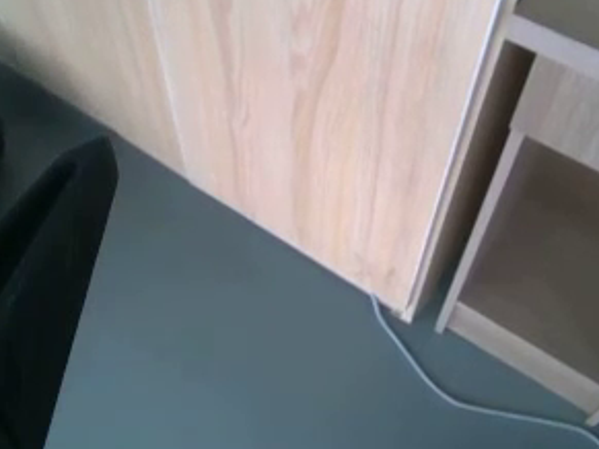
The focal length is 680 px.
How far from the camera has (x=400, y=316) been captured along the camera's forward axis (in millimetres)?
1163

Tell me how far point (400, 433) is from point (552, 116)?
619 millimetres

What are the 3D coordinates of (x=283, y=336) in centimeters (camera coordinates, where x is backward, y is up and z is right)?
(-114.7, -18.8, -2.3)

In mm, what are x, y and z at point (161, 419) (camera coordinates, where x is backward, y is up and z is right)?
(-1078, -301, -209)

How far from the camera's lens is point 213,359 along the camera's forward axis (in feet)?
3.700

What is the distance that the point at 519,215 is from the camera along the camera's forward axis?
3.636 ft

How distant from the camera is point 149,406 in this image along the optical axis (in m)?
1.087

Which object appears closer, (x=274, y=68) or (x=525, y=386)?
(x=274, y=68)

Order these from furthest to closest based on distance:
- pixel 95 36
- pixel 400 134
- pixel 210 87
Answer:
pixel 95 36, pixel 210 87, pixel 400 134

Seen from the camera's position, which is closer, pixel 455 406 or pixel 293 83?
pixel 293 83

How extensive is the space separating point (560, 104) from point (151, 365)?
77.4 cm

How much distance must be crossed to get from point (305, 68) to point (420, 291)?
0.397m

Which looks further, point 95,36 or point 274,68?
point 95,36

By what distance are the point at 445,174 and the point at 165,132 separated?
50.4 centimetres

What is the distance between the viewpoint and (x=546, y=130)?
2.113 feet

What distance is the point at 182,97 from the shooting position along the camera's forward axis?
974 mm

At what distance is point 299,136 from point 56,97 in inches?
27.14

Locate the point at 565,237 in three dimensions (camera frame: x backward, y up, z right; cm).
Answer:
(-108.7, -2.3, 42.9)

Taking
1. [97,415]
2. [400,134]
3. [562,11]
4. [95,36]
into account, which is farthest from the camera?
[97,415]

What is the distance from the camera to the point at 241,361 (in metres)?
1.126

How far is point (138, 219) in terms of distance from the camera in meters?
1.268

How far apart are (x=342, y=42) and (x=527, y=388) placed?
685 millimetres

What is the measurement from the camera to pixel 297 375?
1114 mm
